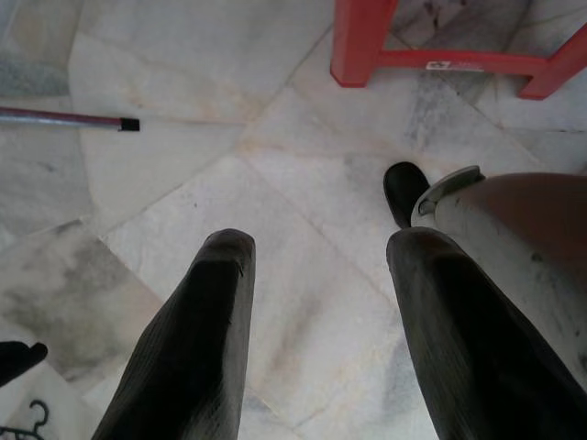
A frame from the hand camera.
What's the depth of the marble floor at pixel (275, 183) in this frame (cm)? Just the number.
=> 64.2
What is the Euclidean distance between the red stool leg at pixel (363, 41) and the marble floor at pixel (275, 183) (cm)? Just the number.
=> 28.4
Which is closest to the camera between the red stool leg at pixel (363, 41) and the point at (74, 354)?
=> red stool leg at pixel (363, 41)
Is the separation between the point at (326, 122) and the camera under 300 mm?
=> nope
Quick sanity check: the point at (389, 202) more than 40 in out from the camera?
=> nope
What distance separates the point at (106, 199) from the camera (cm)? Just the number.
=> 69.1
